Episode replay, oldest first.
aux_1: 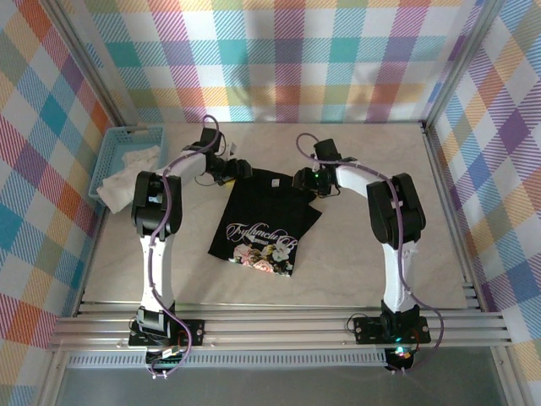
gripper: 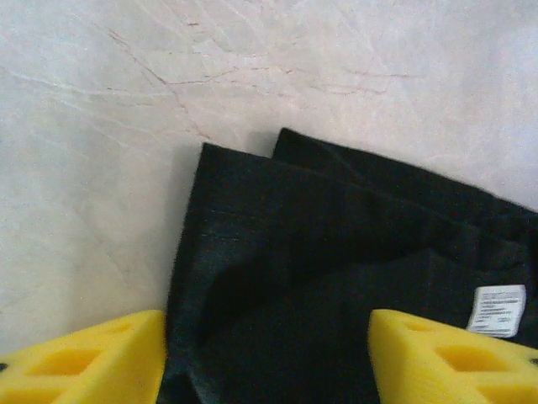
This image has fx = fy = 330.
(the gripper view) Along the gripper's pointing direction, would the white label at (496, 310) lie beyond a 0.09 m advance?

No.

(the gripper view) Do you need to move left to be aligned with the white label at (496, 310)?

No.

